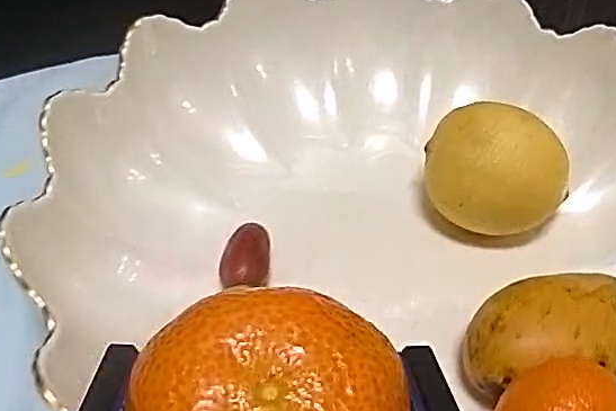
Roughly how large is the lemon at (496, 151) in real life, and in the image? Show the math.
Physical size ≈ 5.4 cm
Edge pixels: (496, 103), (496, 235)
Apparent size = 235 - 103 = 132 px
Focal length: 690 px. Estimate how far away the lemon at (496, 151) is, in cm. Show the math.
Distance = focal length * physical size / apparent size = 690 * 5.4 / 132 = 28.2 cm
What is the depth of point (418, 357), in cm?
10.9
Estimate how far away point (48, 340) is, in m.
0.193
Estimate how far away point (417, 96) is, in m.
0.334
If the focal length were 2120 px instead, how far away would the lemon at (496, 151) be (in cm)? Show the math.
Distance = focal length * physical size / apparent size = 2120 * 5.4 / 132 = 86.7 cm
